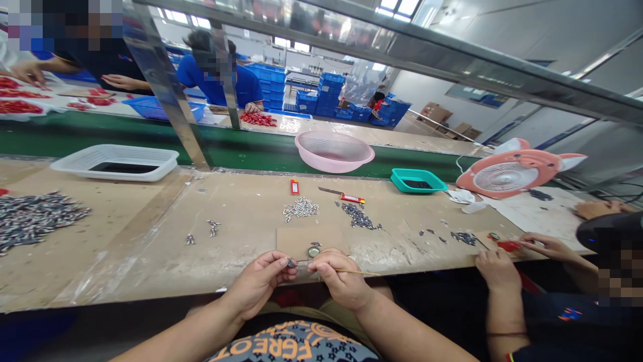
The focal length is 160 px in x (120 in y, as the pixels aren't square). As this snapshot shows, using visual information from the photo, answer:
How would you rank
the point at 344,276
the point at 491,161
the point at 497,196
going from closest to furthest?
the point at 344,276 < the point at 491,161 < the point at 497,196

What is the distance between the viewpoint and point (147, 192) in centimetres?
43.1

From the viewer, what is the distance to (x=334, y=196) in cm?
54.2

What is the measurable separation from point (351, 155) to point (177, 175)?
2.128ft

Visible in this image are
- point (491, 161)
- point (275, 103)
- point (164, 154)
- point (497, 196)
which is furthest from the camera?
point (275, 103)

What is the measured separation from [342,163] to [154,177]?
0.59 metres

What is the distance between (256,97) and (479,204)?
1.46 metres

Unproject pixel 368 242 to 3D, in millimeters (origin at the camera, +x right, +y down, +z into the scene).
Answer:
(142, 209, 431)

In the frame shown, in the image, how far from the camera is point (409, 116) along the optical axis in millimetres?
4490

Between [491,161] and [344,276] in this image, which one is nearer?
[344,276]

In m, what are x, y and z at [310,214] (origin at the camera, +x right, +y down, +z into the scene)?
(-0.018, 0.115, 0.461)

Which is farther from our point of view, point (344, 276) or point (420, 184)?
point (420, 184)

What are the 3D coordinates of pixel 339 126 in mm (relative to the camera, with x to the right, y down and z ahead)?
(169, -567, 1154)

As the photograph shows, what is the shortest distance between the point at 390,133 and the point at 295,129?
2.613ft

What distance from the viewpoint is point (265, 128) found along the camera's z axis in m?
0.87

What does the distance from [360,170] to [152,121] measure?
995mm

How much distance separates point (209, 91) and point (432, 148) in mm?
1642

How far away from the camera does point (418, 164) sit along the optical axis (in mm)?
889

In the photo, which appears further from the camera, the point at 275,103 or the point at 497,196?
the point at 275,103

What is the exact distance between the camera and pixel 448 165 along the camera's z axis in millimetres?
976

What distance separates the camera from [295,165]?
665mm

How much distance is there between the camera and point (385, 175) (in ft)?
2.36

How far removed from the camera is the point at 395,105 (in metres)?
3.20
